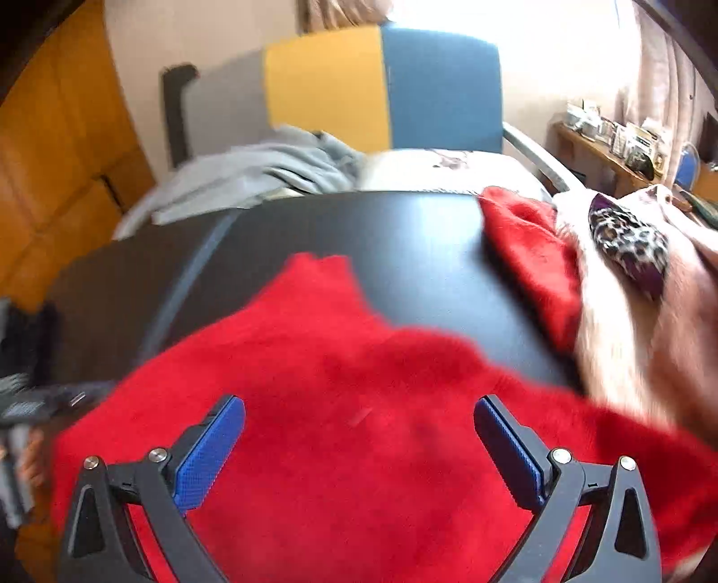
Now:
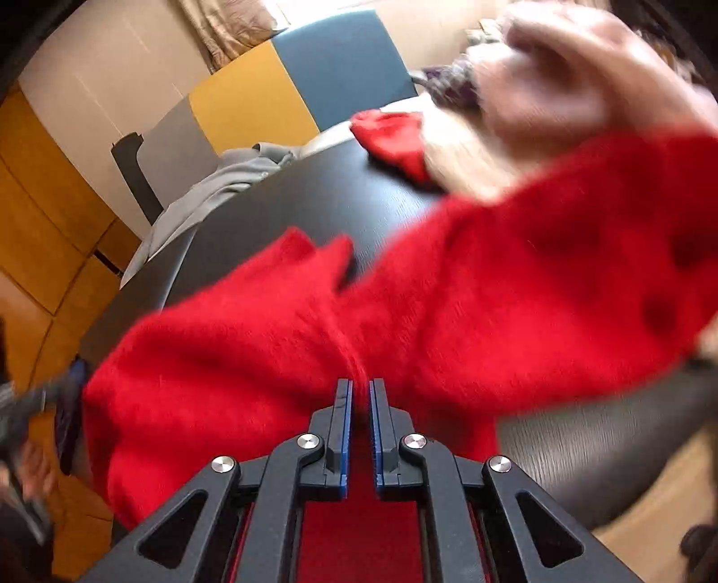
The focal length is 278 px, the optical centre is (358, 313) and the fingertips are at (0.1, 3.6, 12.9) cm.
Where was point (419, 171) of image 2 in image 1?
[561, 331]
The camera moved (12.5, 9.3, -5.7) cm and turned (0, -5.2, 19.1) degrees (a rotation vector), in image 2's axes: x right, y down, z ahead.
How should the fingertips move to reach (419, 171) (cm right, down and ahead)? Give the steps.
In image 1: (561, 331)
Lens distortion: too large to triangulate
Depth by eye ≈ 23.2 cm
Right of the camera ≈ 5.7 cm
Down from the camera ≈ -13.3 cm
From the fingertips = (right, down, depth) - fingertips = (5.7, -13.3, 23.2) - (0.1, 3.6, 12.9) = (5.6, -16.9, 10.3) cm
Would closing now pinch that exact spot? no
